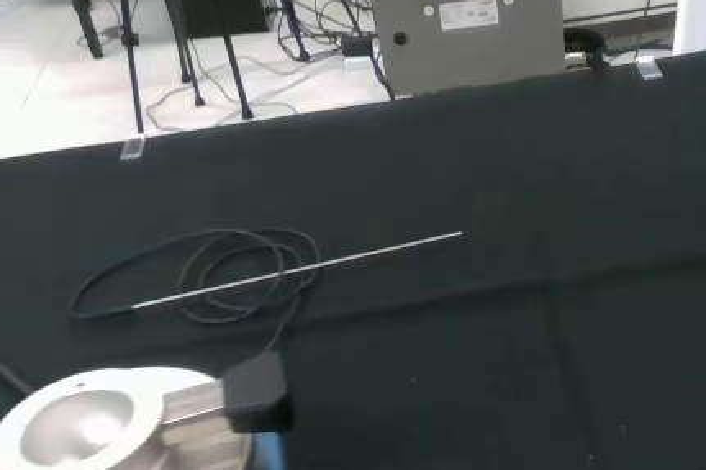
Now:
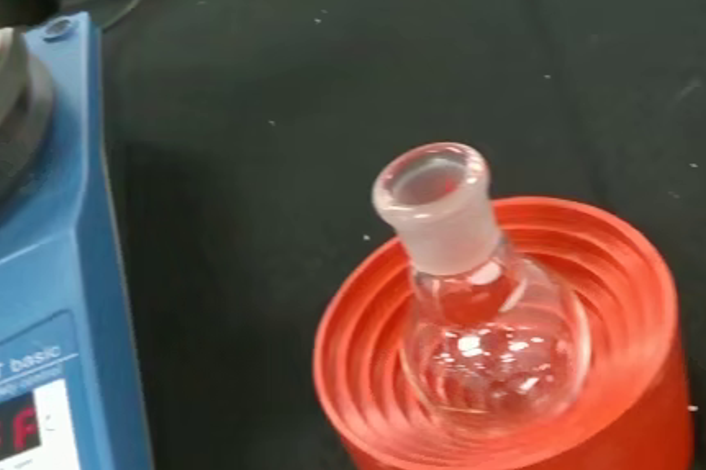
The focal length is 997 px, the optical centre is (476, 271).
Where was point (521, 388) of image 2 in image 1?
out of view
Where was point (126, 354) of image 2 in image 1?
out of view
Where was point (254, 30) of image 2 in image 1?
[366, 382]
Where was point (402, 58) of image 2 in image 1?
[481, 424]
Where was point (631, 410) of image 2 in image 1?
out of view
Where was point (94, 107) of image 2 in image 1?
out of view
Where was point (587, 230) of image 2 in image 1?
out of view
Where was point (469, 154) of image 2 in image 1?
out of view
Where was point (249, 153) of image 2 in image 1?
out of view
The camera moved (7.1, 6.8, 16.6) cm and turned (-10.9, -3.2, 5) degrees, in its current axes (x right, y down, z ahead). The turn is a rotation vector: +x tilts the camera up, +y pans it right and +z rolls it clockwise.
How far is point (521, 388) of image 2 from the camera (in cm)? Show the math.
Match in image 1: out of view, so can't triangulate
Estimated depth: about 24.3 cm
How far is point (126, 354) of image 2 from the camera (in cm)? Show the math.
Match in image 1: out of view, so can't triangulate
Estimated depth: about 29.3 cm
